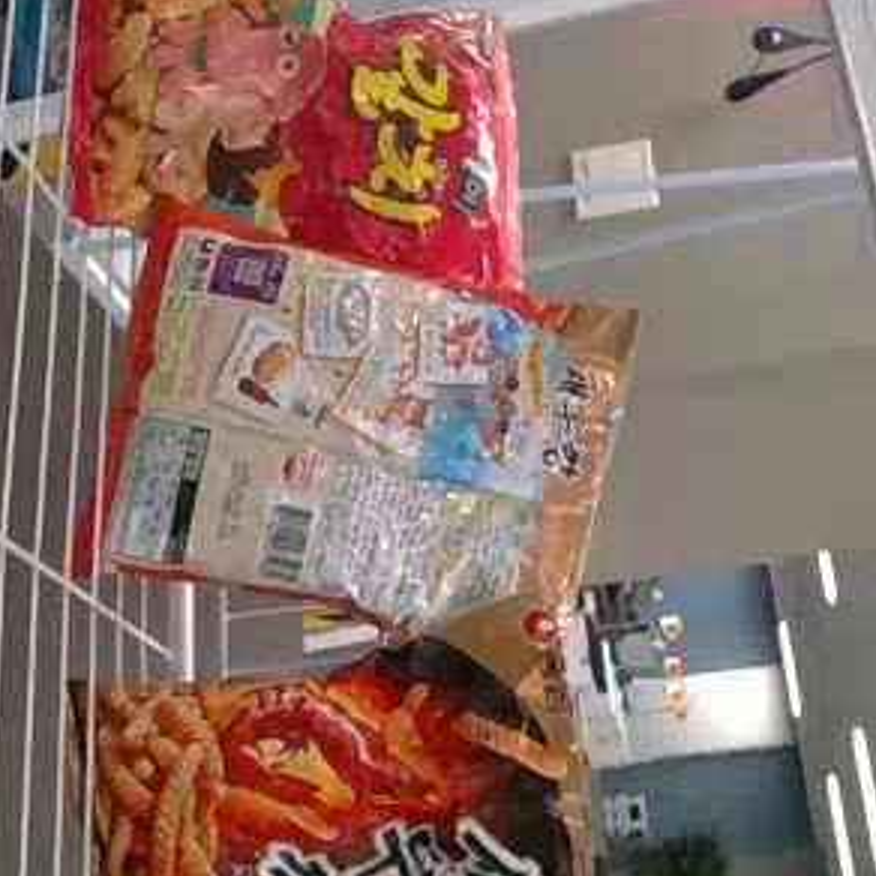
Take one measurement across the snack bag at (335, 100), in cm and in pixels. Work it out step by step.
Actual size ≈ 20.5 cm
Endpoints: (77, 58), (513, 129)
Size in pixels = √((513 - 77)² + (129 - 58)²) = 442 px
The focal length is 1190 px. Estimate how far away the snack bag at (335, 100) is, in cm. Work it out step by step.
Depth = focal length × actual size / size in pixels = 1190 × 20.5 / 442 = 55.2 cm
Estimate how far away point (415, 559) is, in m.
0.495
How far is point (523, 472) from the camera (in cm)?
49.5
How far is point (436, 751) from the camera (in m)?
0.429
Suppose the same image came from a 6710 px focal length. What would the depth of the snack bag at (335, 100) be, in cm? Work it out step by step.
Depth = focal length × actual size / size in pixels = 6710 × 20.5 / 442 = 311.2 cm
